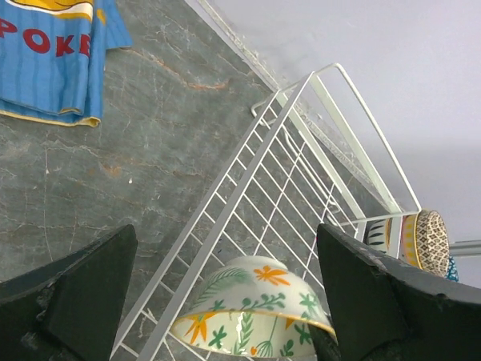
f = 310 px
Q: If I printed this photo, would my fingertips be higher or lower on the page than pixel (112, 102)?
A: lower
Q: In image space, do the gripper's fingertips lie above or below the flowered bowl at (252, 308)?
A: above
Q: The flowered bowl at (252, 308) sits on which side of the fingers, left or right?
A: right
